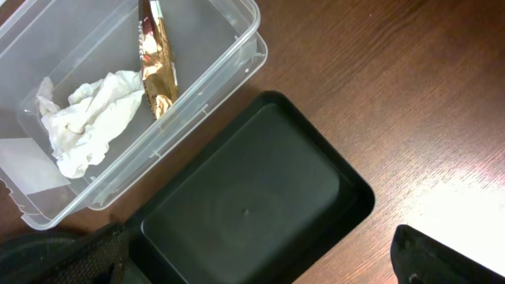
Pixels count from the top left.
> The surface at 121,1 or the gold-brown wrapper near 156,65, farther from camera?
The surface at 121,1.
> Is the white napkin near 89,119 less than 30 inches from the camera? (Y/N)
Y.
> how far away is the shallow black tray near 253,196 from the camera in this shot
I need it in inches.
14.3 inches.
> At what distance from the camera does the surface at 444,76 appear? I need it in inches.
13.4 inches.
> Estimate the distance between the camera and the surface at 45,73. I need it in inches.
15.2 inches.
> Distance between the shallow black tray near 253,196 and the gold-brown wrapper near 156,65 please
I need it in inches.
8.0 inches.
> Let me know the depth of the surface at 498,43. I need it in inches.
13.1 inches.
